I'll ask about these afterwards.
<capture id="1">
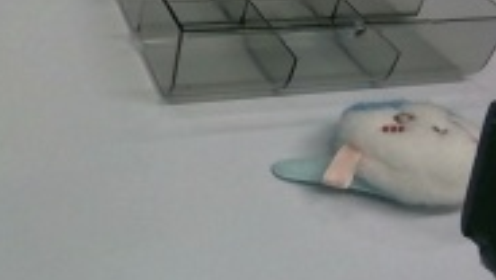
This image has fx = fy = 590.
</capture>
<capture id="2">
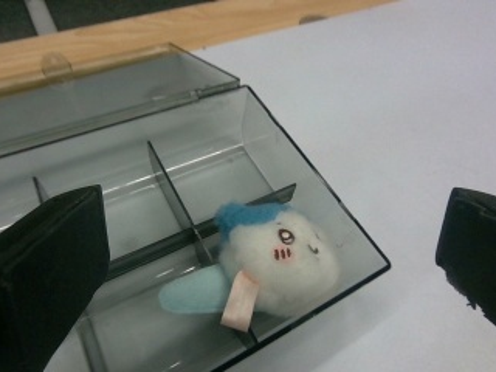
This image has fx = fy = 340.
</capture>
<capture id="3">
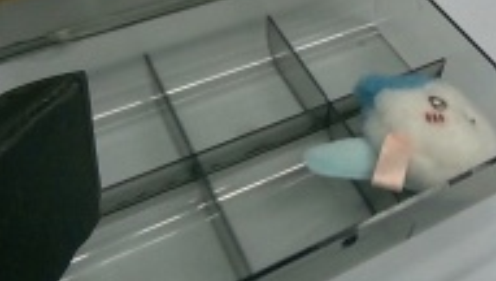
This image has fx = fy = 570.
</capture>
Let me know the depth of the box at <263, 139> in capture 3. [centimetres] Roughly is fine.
23
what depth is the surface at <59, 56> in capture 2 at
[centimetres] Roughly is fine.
25
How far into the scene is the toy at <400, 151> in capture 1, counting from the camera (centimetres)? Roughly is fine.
25
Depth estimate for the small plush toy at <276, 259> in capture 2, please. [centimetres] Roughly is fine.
14
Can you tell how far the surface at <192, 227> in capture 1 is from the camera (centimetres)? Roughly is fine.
23
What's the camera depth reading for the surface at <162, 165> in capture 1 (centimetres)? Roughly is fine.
25
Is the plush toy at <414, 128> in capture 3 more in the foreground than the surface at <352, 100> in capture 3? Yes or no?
yes
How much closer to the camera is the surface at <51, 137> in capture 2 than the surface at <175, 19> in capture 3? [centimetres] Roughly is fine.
9
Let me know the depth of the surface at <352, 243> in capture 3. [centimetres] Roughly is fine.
18
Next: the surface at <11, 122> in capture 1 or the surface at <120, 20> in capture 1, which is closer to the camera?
surface at <11, 122> in capture 1
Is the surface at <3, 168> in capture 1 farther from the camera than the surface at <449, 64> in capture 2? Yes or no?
no
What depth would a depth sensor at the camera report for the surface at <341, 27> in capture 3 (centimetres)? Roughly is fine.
29
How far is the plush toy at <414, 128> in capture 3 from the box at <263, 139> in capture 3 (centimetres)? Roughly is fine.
6
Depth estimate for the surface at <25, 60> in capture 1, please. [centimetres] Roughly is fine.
29
